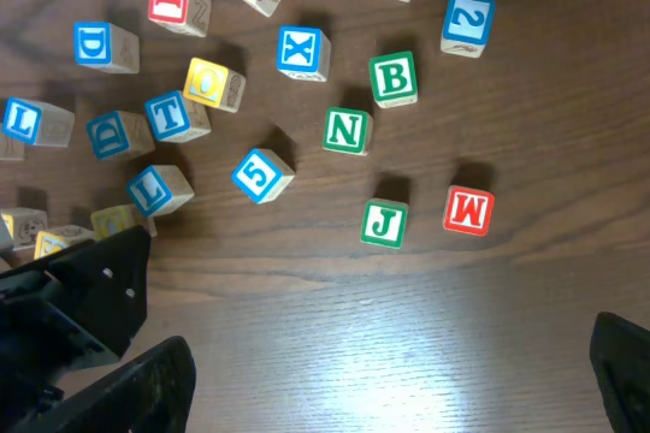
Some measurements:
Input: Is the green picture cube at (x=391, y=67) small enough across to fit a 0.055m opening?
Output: yes
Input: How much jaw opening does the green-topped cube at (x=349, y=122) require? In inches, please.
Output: 1.3
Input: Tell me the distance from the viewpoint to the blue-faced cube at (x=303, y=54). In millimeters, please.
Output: 271
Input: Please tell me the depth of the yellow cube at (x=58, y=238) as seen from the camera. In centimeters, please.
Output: 31.2
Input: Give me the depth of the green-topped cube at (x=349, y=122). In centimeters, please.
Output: 27.3
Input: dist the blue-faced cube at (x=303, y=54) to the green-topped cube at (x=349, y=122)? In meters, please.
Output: 0.057
